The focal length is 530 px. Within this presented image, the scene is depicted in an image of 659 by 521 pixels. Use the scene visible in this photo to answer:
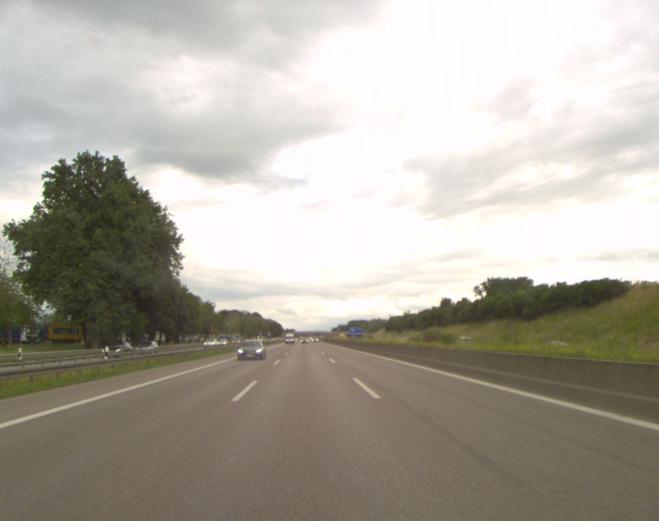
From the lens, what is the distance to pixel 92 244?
61.3 metres

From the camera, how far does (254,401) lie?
1329cm

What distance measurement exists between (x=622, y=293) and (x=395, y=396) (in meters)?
73.8

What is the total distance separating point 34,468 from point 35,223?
213ft

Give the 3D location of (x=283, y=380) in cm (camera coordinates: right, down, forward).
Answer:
(-180, 448, 1928)

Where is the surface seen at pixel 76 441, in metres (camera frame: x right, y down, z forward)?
(-4.28, 3.00, 8.35)

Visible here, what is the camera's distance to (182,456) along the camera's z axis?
282 inches

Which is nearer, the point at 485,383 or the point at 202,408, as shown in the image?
the point at 202,408

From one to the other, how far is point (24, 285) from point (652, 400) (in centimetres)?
6284

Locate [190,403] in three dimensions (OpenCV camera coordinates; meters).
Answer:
(-3.68, 3.71, 13.31)

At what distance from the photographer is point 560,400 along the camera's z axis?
1250 centimetres

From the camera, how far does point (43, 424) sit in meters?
10.2

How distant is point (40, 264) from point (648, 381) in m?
66.6

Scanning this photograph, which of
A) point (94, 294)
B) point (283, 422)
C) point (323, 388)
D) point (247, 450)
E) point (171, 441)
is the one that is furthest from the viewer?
point (94, 294)

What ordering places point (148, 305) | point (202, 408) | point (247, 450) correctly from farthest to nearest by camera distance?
point (148, 305) → point (202, 408) → point (247, 450)

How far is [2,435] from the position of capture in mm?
9017

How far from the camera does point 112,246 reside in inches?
2327

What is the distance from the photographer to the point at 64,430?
373 inches

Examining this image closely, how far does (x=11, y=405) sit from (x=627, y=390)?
48.2ft

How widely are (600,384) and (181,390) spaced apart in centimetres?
1174

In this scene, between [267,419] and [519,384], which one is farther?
[519,384]

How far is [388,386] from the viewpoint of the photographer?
1684 cm
